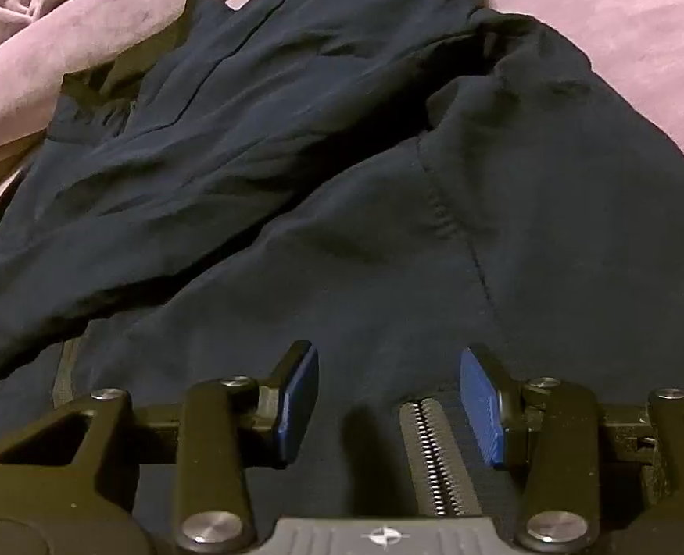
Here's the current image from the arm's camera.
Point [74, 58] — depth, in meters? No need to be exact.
The camera is 0.57 m from point [74, 58].
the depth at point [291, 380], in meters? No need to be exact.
It's about 0.11 m away.
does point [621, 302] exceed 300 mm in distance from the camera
no
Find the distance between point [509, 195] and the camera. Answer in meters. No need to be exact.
0.19 m, roughly.
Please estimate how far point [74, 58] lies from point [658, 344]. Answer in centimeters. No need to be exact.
Straight line: 64 cm.
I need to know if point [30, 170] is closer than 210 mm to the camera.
no
